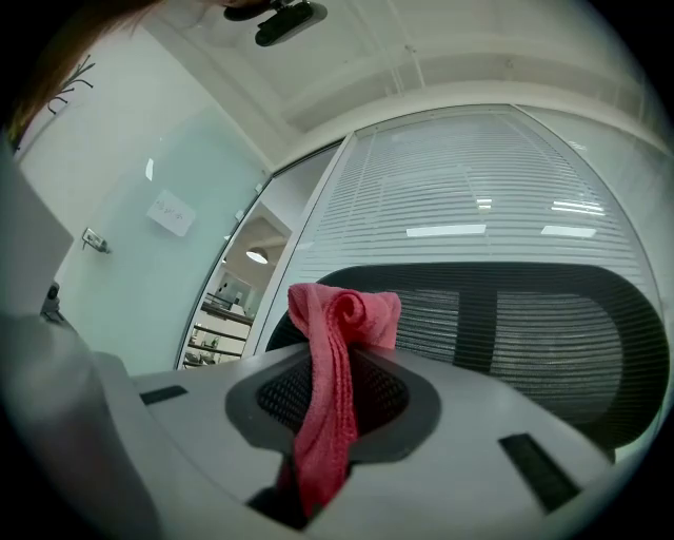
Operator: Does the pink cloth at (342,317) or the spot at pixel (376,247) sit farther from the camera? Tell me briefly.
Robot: The spot at pixel (376,247) is more distant.
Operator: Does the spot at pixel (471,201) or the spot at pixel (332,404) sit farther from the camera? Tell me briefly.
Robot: The spot at pixel (471,201) is more distant.
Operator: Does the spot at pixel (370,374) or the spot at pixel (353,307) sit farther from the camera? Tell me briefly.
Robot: The spot at pixel (353,307) is more distant.
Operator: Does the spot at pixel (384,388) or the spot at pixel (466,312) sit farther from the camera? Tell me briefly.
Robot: The spot at pixel (466,312) is more distant.
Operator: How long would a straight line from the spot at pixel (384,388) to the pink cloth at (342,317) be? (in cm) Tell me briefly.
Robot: They're about 4.9 cm apart.
